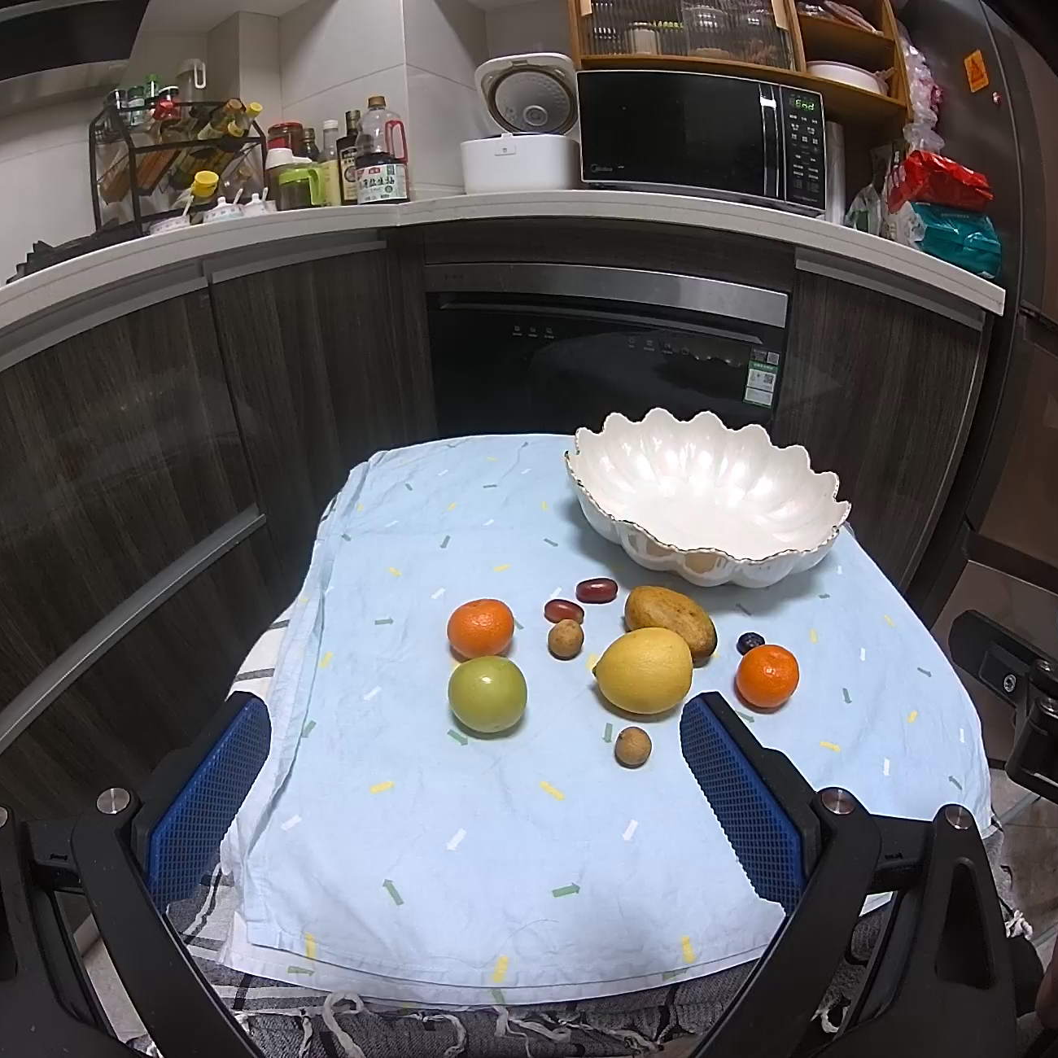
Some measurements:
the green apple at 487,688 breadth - 0.046 m
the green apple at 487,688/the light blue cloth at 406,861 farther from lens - the green apple
